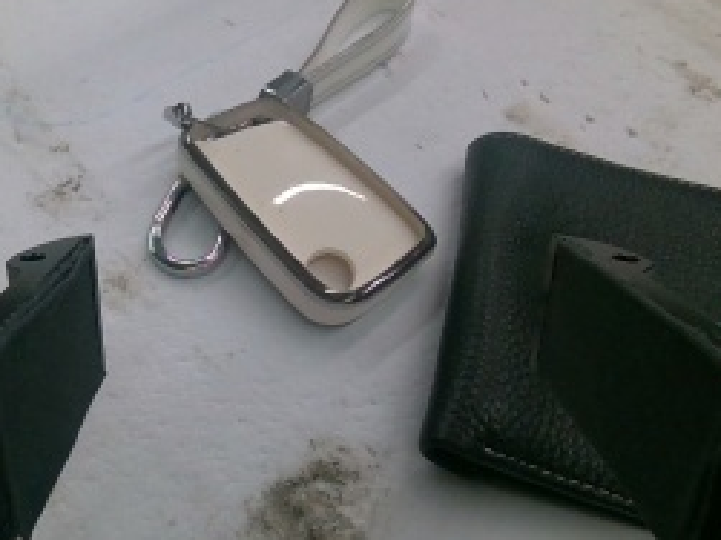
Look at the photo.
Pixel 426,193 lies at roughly 7.6 inches from the camera.
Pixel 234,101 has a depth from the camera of 8.0 inches.
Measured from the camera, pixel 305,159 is 6.7 inches away.
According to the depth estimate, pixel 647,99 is 9.3 inches from the camera.
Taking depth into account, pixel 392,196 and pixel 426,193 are 1.1 inches apart.
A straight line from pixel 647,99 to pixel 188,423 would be 7.7 inches long.
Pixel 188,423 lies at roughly 5.4 inches from the camera.
